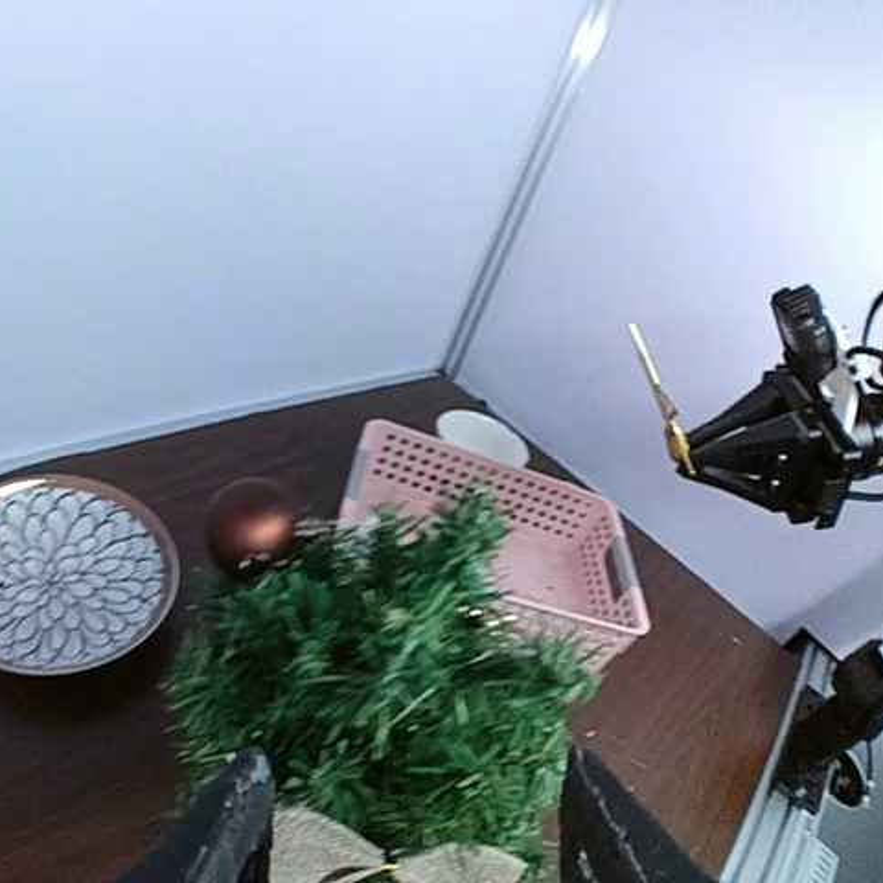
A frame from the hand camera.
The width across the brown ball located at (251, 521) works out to 0.039 meters.
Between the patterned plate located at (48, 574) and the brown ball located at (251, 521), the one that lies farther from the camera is the patterned plate.
